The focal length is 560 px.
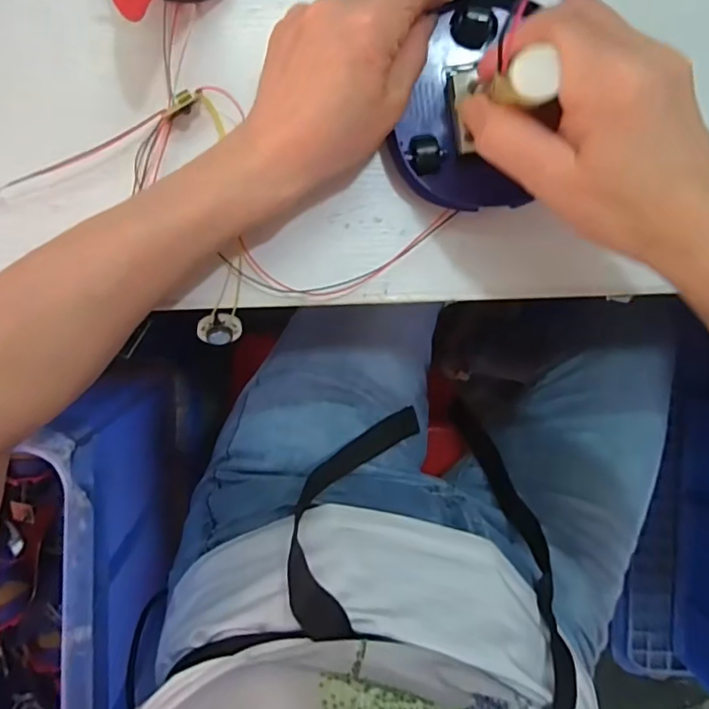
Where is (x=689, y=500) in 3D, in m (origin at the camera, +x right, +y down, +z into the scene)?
(0.392, 0.163, 0.745)

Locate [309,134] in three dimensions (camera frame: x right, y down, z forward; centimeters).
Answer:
(-2.1, -10.0, 23.8)

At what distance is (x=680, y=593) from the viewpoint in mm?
758

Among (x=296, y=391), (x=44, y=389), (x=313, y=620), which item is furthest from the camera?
(x=296, y=391)

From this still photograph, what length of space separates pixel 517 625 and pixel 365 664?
113mm

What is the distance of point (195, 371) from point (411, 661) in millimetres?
426

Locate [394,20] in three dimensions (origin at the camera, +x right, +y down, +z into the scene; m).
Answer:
(0.017, -0.146, 0.225)

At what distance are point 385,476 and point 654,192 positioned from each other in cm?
31.8

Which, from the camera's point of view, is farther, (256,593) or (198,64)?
(256,593)

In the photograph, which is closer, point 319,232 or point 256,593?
point 319,232

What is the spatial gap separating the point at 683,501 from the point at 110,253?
748 millimetres

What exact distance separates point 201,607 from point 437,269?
285 mm

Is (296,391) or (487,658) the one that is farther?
(296,391)

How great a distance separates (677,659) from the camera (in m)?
0.78

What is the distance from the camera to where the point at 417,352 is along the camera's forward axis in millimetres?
536

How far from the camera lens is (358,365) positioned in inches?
19.50

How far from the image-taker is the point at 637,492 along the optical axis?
54.8 centimetres

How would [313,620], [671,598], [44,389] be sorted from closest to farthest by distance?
[44,389] < [313,620] < [671,598]

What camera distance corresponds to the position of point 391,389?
0.51 m

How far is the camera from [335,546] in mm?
389

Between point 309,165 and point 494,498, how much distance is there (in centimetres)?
37.8

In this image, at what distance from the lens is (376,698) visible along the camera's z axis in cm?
26.5

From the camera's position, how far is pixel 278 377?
501 mm
